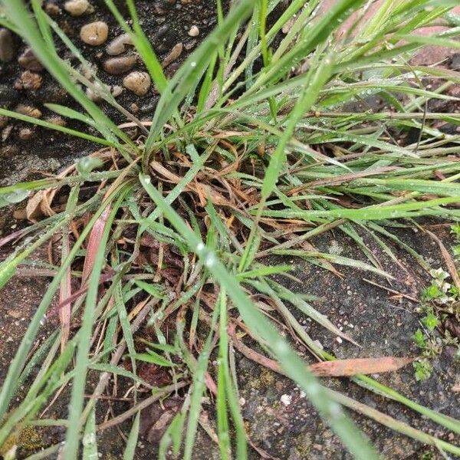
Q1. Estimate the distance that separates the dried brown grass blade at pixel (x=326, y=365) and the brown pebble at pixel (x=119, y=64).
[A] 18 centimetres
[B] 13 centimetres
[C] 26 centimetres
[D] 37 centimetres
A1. A

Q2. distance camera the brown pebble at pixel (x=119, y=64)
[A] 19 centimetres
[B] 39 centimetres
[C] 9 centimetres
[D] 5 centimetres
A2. B

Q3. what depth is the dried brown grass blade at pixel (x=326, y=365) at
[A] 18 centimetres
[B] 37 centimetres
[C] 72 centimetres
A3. B

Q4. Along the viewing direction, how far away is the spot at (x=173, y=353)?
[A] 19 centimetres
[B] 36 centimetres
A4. B

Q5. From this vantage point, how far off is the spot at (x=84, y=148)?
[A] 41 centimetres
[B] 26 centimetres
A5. A

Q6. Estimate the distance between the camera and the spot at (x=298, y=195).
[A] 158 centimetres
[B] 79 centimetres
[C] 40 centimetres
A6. C

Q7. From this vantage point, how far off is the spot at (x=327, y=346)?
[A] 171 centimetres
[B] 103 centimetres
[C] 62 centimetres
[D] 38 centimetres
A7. D

